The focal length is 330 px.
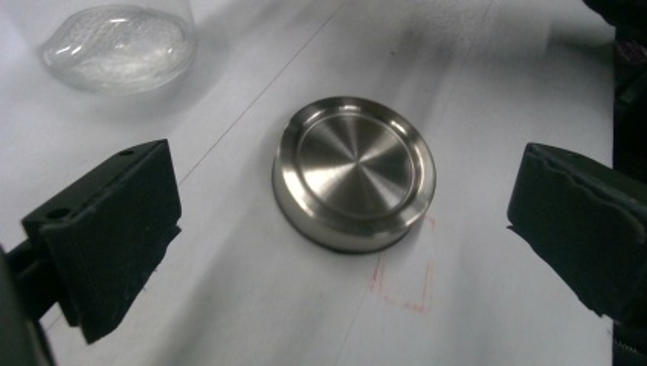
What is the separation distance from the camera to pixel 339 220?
0.436 feet

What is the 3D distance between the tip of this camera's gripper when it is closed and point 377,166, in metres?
0.044

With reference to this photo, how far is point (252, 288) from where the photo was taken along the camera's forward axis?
12.9 centimetres

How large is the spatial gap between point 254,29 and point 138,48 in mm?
65

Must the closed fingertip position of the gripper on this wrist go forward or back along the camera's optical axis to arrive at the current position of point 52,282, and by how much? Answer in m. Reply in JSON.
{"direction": "back", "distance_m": 0.055}

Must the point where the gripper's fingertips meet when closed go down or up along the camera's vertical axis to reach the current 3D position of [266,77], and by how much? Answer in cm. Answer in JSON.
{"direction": "up", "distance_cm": 5.4}

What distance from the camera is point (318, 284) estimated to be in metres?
0.135

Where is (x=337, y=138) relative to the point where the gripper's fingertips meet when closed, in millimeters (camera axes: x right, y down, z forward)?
(2, -16, 42)

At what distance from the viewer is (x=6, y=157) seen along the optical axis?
135 mm

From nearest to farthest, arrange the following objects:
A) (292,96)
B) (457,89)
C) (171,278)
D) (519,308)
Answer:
(171,278) < (519,308) < (292,96) < (457,89)

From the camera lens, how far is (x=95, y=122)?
150 millimetres

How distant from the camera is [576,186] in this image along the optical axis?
0.223ft

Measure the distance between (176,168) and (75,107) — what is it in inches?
2.24

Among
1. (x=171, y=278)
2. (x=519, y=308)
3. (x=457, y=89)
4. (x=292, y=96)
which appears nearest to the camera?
(x=171, y=278)

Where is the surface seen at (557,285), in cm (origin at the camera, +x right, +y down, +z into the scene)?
(11.2, 4.9, 15.7)

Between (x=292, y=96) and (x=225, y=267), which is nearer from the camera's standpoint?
(x=225, y=267)

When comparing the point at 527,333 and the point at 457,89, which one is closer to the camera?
the point at 527,333

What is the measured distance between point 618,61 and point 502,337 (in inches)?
10.50

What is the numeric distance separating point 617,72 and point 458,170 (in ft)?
0.650

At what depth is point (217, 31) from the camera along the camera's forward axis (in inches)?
7.60

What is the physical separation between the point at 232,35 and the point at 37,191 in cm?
12.5

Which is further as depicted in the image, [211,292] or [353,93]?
[353,93]

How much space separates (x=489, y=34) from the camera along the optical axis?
248 mm

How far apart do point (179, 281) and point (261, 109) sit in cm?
9.2

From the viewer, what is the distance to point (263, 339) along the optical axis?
4.79 inches

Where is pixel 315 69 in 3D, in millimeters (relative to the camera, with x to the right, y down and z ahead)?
(-5, -67, 193)

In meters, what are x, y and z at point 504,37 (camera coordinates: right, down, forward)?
(0.138, -0.111, 0.250)
